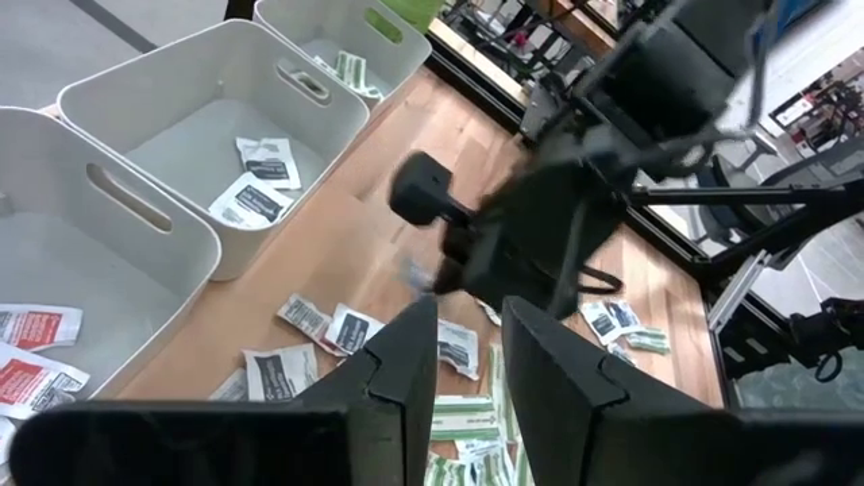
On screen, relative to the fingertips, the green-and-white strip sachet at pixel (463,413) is lower.
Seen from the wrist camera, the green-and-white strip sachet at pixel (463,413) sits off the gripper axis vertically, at 19.8 centimetres down.
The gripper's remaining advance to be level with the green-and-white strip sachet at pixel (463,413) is 19.6 centimetres.
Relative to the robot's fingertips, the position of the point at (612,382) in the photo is lower.
